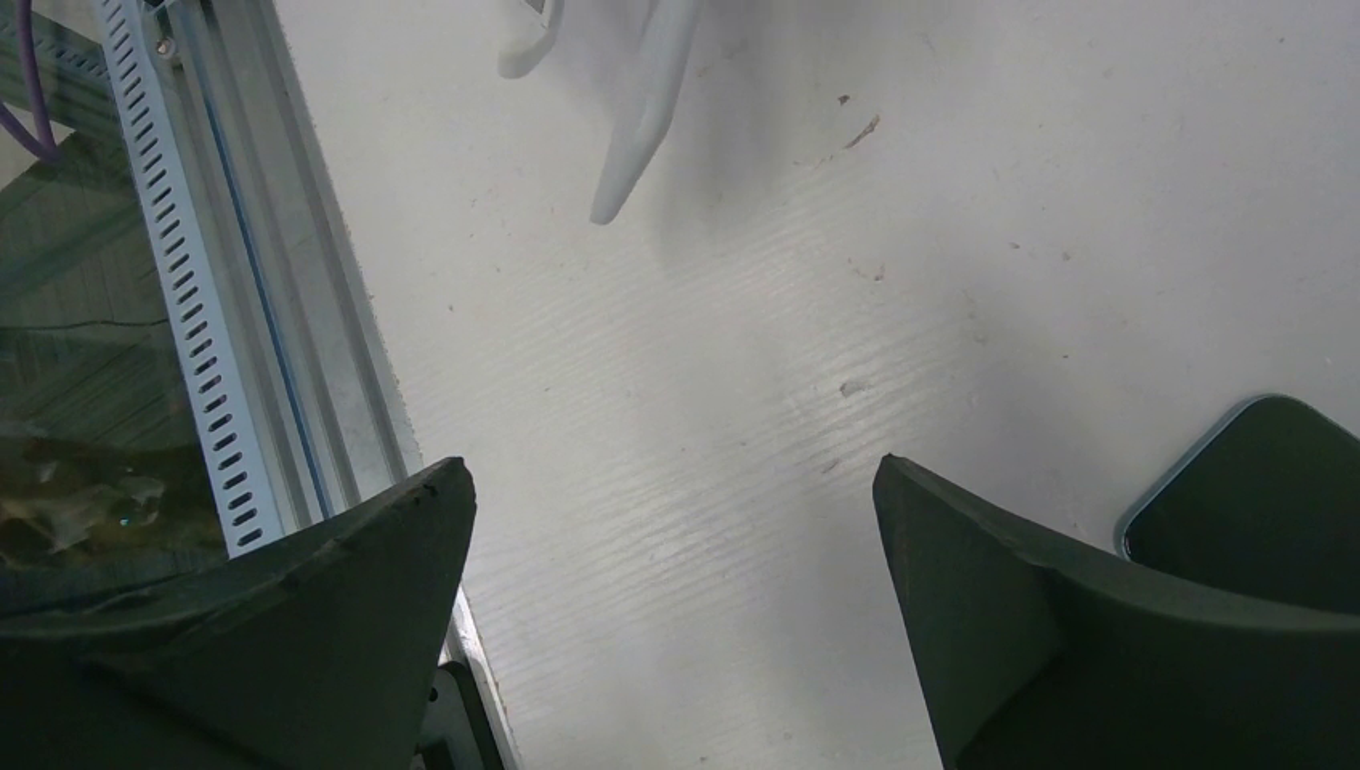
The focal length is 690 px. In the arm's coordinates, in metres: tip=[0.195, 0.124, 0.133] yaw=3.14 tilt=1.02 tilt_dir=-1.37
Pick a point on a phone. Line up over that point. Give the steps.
Phone: at (1243, 522)
Spot straight below the gripper: (782, 471)
Error right in the picture ~ 0.148 m
Error up in the picture ~ -0.018 m
Picture right, in the arm's axes = (cos(yaw), sin(yaw)) = (cos(3.14), sin(3.14)) = (-1.000, 0.002)
Picture up, in the arm's axes = (-sin(yaw), cos(yaw)) = (-0.002, -1.000)
Move = error right * picture right + error up * picture up = 0.148 * (-1.000, 0.002) + (-0.018) * (-0.002, -1.000) = (-0.148, 0.018) m
Goal = tip + move = (0.195, 0.124) + (-0.148, 0.018) = (0.047, 0.142) m
Length of the move = sqrt((-0.148)**2 + 0.018**2) = 0.149 m
Lined up before the move (within 0.02 m)? 0.149 >= 0.02, so no
